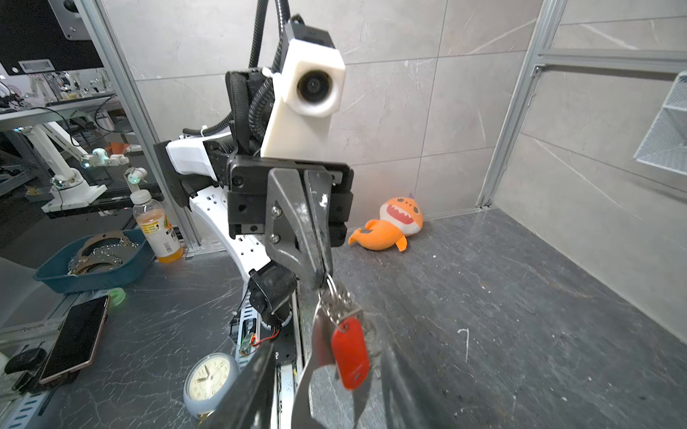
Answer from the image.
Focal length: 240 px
how far ahead along the gripper direction is the clock near 213,374
Report lengths in cm. Answer: About 18.8 cm along the axis.
Is the clock near 213,374 left or right of the gripper, and by how much (cm)? Answer: Estimate: 18.8 cm to the left.
In the gripper's camera frame: up or down to point at the clock near 213,374? Answer: Looks like down.
